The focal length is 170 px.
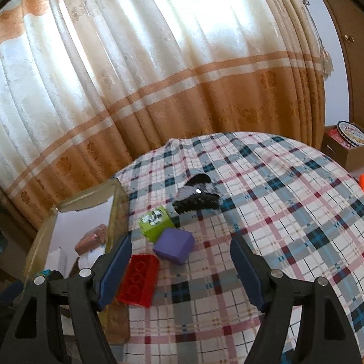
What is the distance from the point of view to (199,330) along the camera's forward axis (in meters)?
0.117

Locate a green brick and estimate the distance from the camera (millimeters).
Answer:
[157,222], 216 millimeters

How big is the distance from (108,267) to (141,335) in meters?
0.126

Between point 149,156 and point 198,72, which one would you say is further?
point 198,72

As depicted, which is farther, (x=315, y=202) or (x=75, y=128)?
(x=75, y=128)

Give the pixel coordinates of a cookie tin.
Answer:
(353, 140)

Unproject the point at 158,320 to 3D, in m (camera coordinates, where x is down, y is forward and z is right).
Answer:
(0.145, 0.136, -0.025)

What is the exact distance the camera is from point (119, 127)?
23.05 inches

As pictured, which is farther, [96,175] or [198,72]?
[96,175]

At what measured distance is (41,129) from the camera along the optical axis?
1.720 feet

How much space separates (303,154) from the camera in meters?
0.245

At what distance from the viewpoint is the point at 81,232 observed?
0.930ft

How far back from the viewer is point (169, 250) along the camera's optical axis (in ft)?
0.615

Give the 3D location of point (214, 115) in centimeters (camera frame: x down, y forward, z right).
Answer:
(-24.5, 59.5, 11.9)

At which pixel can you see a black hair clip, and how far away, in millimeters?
(196, 197), 234 millimeters

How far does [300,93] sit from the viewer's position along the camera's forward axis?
0.514 meters

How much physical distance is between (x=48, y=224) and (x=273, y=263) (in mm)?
417

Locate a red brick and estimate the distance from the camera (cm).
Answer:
(138, 278), 17.1 cm

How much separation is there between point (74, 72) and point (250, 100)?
686mm

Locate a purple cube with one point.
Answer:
(175,246)

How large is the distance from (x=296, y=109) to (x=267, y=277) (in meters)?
0.744

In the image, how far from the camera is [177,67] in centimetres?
45.3

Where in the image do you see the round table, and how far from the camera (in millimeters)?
(290, 212), 182 millimeters
